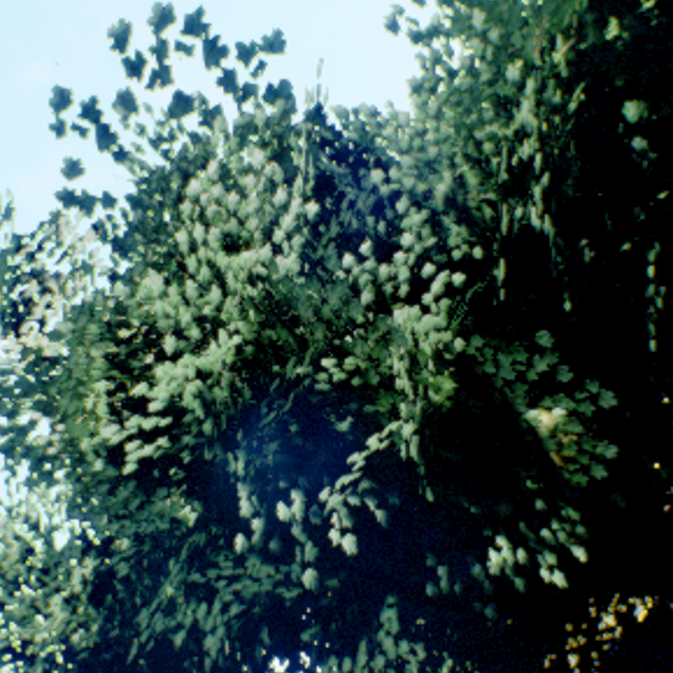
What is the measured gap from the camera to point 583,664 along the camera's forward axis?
36.9ft

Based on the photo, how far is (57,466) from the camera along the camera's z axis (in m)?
8.19

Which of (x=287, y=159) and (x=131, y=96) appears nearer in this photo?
(x=287, y=159)

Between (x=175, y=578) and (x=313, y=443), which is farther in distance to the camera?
(x=175, y=578)

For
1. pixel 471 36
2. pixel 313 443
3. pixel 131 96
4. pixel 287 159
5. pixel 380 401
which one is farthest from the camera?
pixel 131 96

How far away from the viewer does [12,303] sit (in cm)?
988

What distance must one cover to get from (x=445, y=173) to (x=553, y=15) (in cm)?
201

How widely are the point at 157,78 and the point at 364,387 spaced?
4721 millimetres

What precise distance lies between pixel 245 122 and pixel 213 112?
897 mm

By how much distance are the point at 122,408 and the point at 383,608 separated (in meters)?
3.20

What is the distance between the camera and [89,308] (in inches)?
335

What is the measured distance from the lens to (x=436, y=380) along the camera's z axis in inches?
247

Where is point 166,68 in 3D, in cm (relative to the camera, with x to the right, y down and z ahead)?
(-208, -323, 891)

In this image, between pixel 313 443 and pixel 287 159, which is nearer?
pixel 313 443

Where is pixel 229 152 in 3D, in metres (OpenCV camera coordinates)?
(-1.22, -2.04, 8.22)

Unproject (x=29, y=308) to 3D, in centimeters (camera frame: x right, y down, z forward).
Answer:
(-428, -39, 1013)

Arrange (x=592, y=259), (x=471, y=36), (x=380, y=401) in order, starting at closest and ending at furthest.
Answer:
(x=380, y=401)
(x=471, y=36)
(x=592, y=259)

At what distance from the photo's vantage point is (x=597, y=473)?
18.6 feet

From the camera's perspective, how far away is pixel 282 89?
8.65 meters

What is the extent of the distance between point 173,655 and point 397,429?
17.7ft

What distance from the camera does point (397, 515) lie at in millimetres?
6757

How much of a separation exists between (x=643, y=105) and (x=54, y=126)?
7208 millimetres

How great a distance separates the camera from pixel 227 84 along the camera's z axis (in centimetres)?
880
